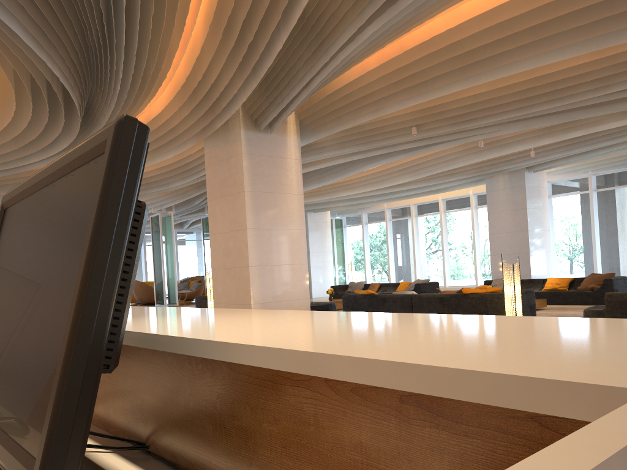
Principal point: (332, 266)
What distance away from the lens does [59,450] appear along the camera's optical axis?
468mm

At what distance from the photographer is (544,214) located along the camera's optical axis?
15.8 meters

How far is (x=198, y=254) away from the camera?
89.7 feet

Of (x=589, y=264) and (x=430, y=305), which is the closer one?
(x=430, y=305)

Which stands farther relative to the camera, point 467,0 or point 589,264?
point 589,264

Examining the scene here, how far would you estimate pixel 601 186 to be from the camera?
635 inches

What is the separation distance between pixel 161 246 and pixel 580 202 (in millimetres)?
13534

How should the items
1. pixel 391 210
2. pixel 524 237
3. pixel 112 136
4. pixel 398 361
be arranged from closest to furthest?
pixel 398 361 < pixel 112 136 < pixel 524 237 < pixel 391 210

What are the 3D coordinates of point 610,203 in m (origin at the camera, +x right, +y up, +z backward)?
(8.18, 1.85, -15.98)

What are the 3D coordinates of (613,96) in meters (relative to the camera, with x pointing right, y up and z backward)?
(4.38, 2.65, -8.46)

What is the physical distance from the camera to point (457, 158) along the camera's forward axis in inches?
529

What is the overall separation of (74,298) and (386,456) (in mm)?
313

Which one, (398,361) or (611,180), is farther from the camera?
(611,180)

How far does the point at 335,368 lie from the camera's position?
43 centimetres

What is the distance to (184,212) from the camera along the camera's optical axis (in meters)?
20.3

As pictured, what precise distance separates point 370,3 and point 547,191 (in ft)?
40.4

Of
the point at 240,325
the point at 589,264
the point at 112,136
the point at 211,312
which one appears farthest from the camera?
the point at 589,264

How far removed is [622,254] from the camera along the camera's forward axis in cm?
1579

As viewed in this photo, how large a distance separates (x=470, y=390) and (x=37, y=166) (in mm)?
12209

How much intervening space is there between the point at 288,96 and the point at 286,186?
2168mm

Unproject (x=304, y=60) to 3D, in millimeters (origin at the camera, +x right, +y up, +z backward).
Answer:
(-344, 2500, -6604)

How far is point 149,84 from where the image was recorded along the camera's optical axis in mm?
7924

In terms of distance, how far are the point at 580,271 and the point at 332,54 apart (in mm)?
13366
